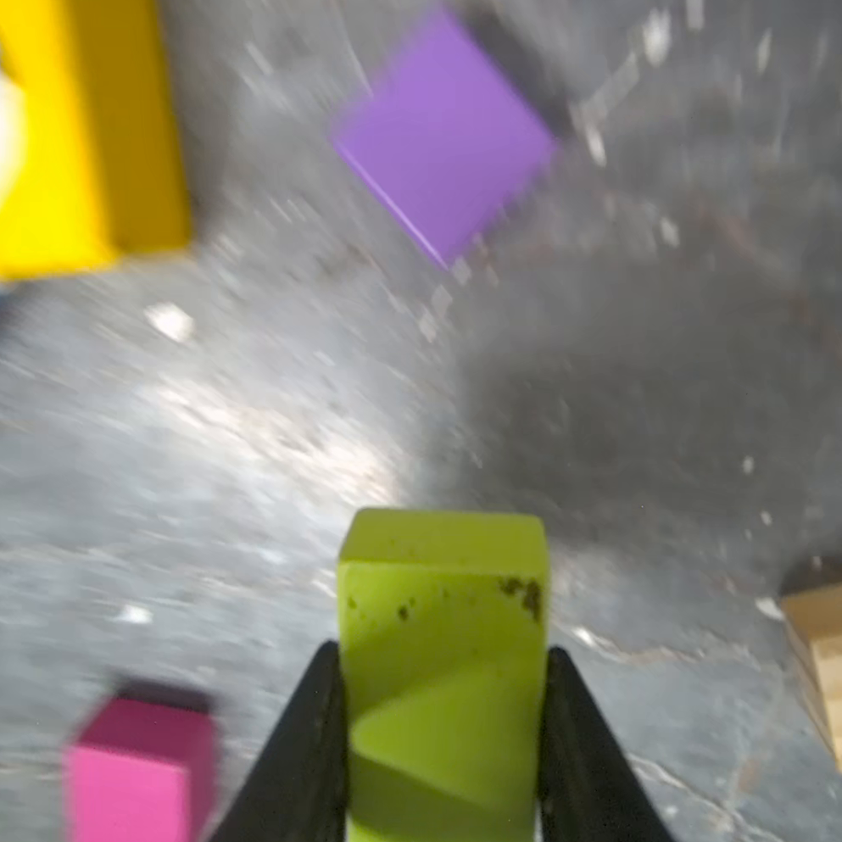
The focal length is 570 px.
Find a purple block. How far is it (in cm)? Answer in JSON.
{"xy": [445, 142], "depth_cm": 9.8}
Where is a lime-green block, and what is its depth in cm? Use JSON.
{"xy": [440, 577], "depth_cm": 7.7}
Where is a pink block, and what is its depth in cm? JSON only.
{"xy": [140, 772], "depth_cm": 13.2}
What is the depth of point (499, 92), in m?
0.095
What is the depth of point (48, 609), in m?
0.145
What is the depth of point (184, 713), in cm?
14.3
